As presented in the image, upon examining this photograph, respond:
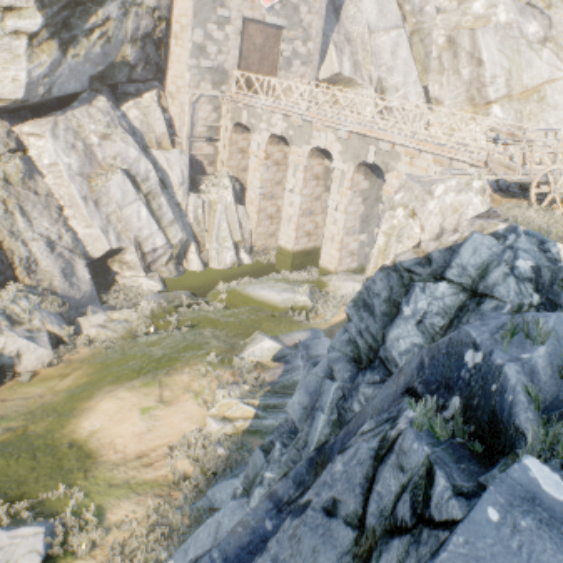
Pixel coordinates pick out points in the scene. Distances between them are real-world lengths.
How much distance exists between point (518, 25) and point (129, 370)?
33.2 meters

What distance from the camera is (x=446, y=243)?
365 inches

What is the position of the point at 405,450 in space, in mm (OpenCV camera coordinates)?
(1013, 1337, 4372)

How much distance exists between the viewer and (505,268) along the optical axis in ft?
26.0

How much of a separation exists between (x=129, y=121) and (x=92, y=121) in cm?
236

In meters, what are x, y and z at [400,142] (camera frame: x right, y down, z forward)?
(4.81, -5.63, 20.69)

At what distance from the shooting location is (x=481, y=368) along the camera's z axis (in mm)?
5196

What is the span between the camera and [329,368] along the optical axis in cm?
977

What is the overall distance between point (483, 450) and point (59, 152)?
2258 centimetres

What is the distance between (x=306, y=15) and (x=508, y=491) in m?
31.7

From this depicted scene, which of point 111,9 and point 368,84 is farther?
point 368,84

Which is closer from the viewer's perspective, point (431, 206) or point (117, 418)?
point (431, 206)

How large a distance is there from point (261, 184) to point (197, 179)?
363 cm

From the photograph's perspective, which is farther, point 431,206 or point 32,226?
point 32,226

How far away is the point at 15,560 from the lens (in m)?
11.8

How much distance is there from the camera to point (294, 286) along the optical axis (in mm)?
23146

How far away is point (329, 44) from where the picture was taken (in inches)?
1292

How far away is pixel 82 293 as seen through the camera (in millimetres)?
22804

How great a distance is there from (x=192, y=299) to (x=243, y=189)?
30.9 feet

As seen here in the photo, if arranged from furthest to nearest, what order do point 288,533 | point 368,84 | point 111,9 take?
1. point 368,84
2. point 111,9
3. point 288,533

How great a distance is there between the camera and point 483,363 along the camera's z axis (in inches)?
205

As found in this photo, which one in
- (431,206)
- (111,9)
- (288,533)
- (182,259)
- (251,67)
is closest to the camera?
(288,533)

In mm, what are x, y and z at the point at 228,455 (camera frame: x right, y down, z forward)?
(-1256, 4316, 14392)
